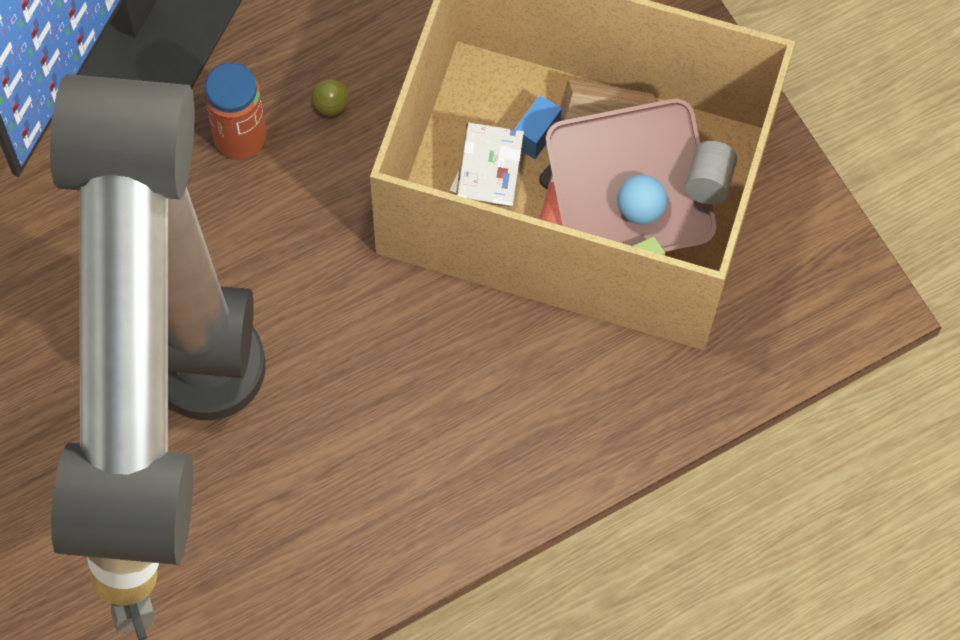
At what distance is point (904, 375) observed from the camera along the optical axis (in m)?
3.810

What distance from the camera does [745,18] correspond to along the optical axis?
402.9cm

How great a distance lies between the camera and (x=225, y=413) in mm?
2793

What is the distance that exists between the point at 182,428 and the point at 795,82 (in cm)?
154.5

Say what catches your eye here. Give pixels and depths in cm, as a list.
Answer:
- box (489, 164): 284.4 cm
- block (538, 125): 288.9 cm

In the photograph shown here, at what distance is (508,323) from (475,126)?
231mm

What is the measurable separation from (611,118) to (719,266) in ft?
0.721

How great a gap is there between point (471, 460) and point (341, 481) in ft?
0.490

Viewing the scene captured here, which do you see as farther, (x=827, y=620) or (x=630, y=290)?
(x=827, y=620)

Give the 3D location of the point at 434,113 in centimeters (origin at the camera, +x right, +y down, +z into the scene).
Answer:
(-5.5, -24.7, 294.6)

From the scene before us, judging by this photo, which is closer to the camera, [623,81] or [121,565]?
[121,565]

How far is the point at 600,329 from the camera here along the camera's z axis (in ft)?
9.358

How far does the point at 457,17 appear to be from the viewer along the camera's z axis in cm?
292.3

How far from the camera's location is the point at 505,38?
2.934 meters

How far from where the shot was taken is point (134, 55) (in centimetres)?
296.1

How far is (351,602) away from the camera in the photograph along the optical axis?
8.969 feet

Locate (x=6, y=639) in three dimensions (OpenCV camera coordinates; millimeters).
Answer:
(-523, 353, 2715)

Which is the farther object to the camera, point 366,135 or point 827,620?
point 827,620
